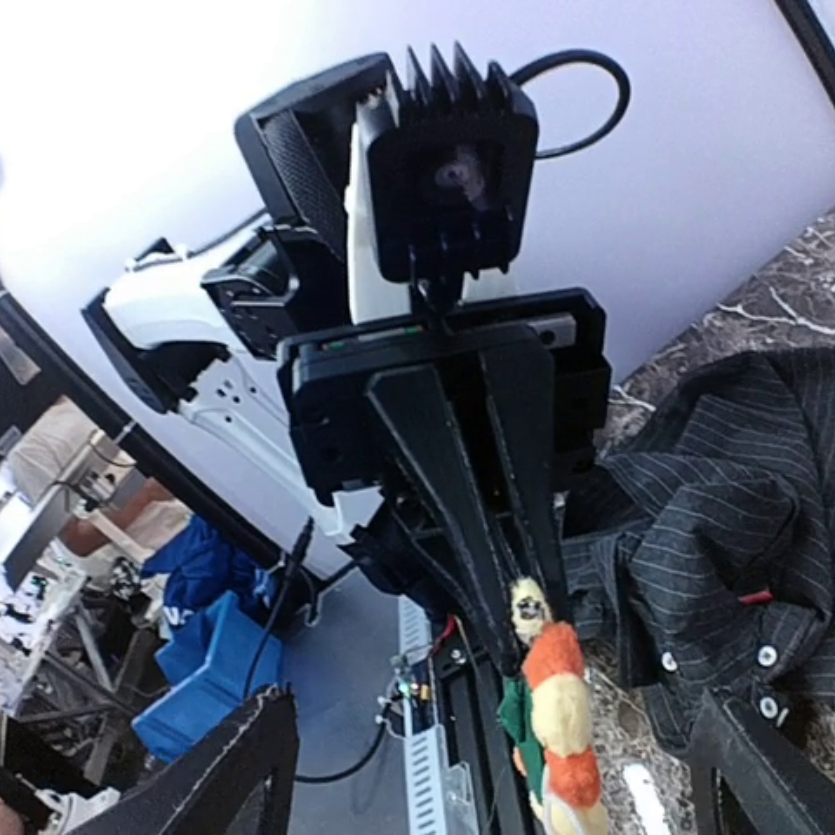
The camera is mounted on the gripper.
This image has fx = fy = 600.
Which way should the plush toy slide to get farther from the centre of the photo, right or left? right
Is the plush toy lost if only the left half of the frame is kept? yes
